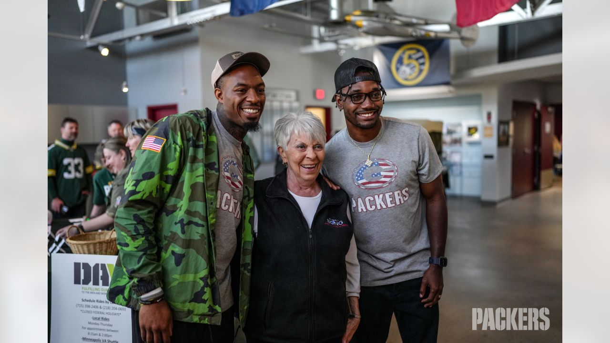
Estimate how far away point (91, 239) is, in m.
2.91
